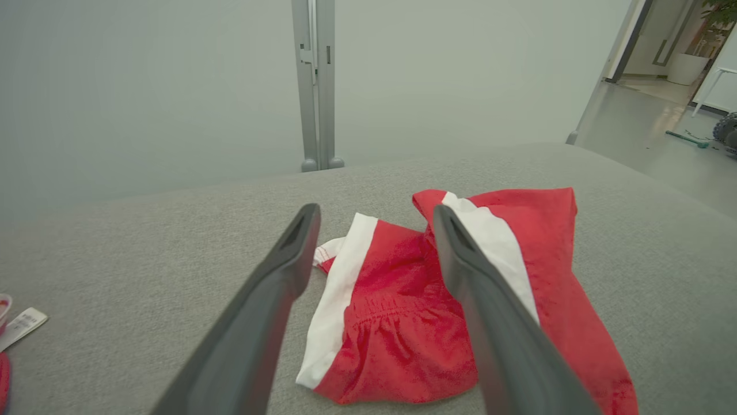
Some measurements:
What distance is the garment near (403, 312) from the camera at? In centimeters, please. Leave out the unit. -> 17.9
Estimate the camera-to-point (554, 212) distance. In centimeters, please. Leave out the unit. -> 18.7
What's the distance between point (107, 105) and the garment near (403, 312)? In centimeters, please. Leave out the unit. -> 64.5
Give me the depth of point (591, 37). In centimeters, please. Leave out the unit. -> 81.1
